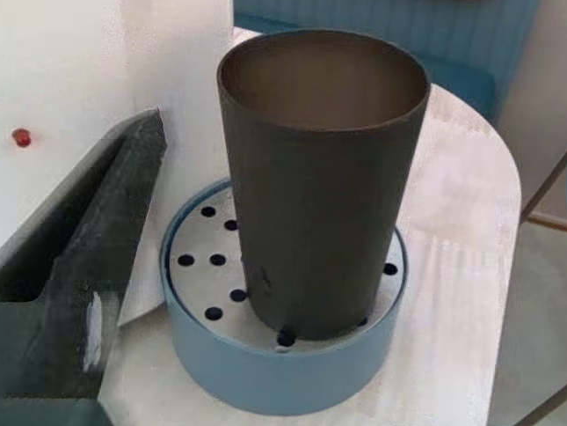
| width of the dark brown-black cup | 3 inches |
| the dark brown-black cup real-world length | 5 inches |
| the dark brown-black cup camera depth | 10 inches |
